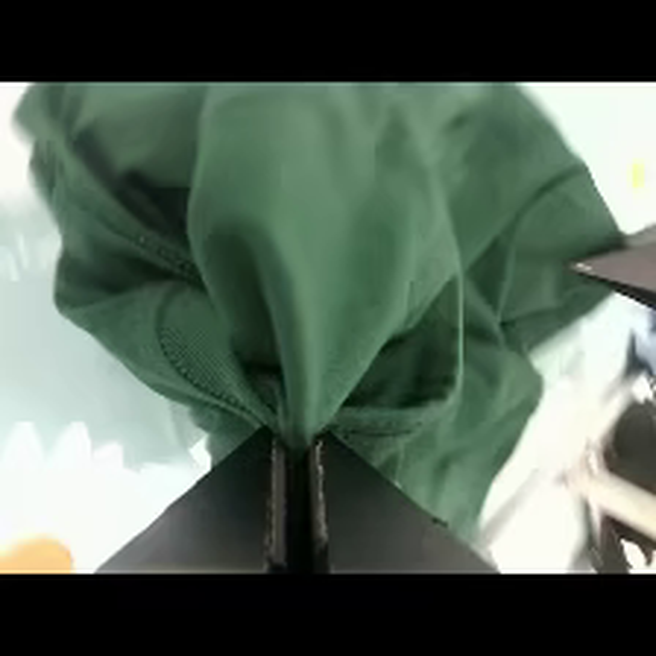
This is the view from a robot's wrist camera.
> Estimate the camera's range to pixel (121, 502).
299 millimetres
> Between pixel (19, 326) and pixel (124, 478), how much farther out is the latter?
42 millimetres
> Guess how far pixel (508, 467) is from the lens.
534 millimetres
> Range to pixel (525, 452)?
552 millimetres
